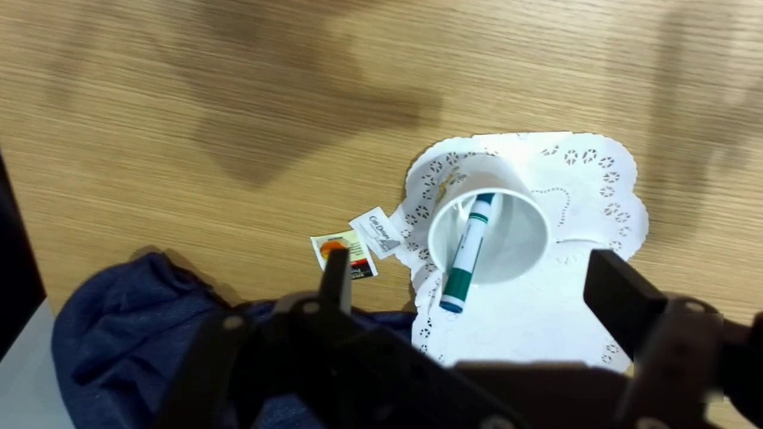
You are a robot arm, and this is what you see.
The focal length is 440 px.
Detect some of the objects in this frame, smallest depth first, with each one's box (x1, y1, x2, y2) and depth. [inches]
- green marker: [440, 193, 494, 313], 13.7 in
- white cup: [427, 154, 551, 285], 15.2 in
- white paper doily: [390, 132, 648, 371], 16.1 in
- dark blue cloth: [52, 253, 414, 429], 19.7 in

